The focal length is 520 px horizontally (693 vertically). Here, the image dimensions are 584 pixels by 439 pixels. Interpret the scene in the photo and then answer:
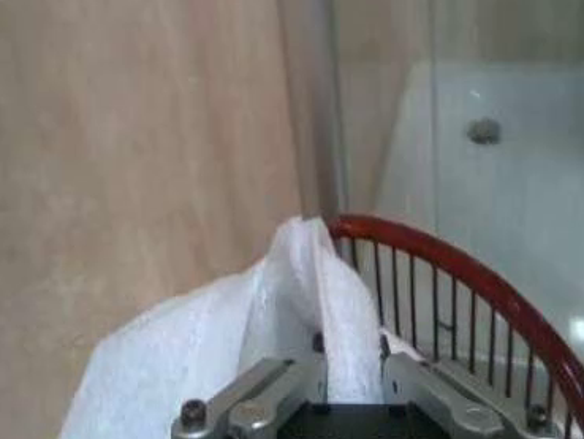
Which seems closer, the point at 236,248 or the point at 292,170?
the point at 236,248

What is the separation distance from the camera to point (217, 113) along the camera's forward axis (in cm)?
35.4

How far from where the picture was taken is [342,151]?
48.3cm

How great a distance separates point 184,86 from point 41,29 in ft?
0.352

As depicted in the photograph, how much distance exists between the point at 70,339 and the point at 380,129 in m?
0.312

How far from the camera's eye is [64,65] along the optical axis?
0.223 meters

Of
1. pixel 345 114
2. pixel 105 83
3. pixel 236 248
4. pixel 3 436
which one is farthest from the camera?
pixel 345 114

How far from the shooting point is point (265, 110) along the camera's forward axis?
42.1 centimetres

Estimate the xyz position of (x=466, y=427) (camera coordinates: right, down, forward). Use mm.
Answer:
(40, 36, 118)

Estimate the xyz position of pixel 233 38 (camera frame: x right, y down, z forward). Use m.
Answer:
(-0.041, -0.097, 0.367)

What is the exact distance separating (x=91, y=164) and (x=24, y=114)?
0.040m

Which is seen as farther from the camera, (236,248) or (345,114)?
(345,114)

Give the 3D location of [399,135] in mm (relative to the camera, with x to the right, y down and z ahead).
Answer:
(100, -58, 468)

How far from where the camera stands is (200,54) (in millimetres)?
328

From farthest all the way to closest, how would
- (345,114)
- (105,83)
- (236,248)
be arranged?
1. (345,114)
2. (236,248)
3. (105,83)

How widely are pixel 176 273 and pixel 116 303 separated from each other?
54 mm

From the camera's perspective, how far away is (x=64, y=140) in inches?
8.90

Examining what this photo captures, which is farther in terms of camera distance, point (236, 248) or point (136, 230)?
point (236, 248)

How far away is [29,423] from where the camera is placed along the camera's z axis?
0.714 feet

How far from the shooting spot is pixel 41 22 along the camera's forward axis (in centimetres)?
21.1

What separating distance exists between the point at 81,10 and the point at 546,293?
443 millimetres

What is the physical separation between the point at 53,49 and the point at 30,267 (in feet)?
0.221

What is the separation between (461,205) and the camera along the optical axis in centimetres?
49.2
